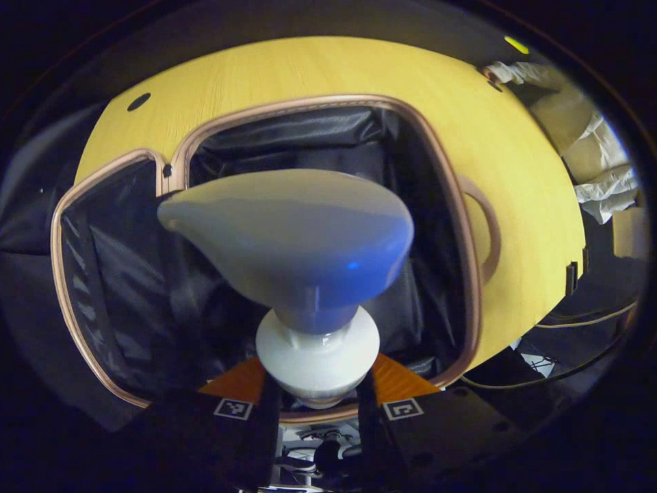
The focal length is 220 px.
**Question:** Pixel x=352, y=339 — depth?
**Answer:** 3.4 in

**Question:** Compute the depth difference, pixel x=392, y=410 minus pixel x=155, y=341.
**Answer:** -2.7 in

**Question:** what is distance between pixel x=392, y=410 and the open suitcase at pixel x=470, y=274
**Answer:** 5.2 in

